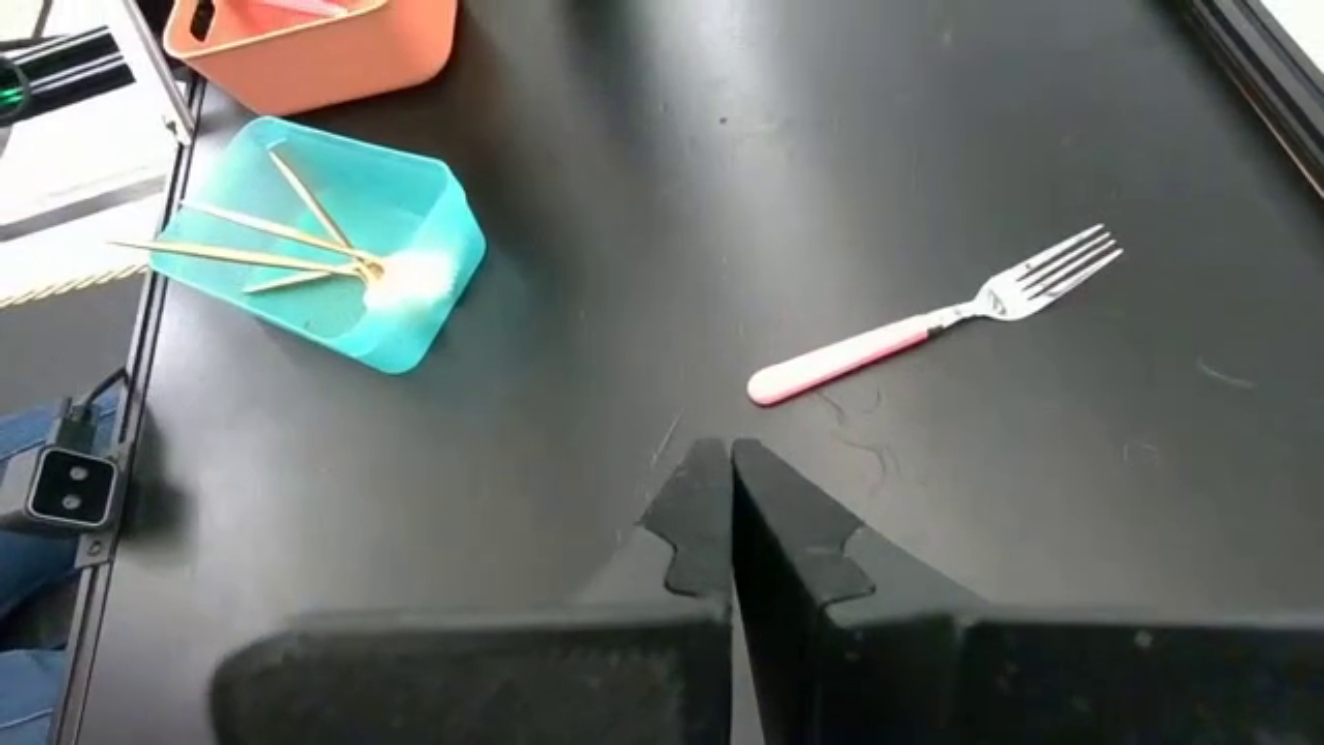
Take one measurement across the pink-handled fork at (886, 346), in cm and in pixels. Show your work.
Actual span ≈ 21.1 cm
Opposite edges: (756, 403), (1119, 246)
Span in pixels = √((1119 - 756)² + (403 - 246)²) = 395 px
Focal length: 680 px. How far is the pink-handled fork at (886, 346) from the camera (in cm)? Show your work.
Depth = focal length × actual span / span in pixels = 680 × 21.1 / 395 = 36.3 cm
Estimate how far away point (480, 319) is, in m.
0.429
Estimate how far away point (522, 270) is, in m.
0.438
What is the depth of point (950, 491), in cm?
32.5
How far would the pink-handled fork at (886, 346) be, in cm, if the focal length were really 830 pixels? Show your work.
Depth = focal length × actual span / span in pixels = 830 × 21.1 / 395 = 44.3 cm
